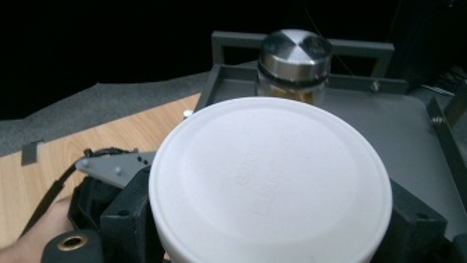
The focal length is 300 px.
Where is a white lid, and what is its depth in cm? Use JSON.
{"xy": [271, 192], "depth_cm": 6.8}
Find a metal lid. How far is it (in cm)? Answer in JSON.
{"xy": [293, 60], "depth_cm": 22.6}
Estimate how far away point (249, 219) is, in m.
0.063
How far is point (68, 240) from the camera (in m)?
0.066
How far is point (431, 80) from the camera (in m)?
1.651
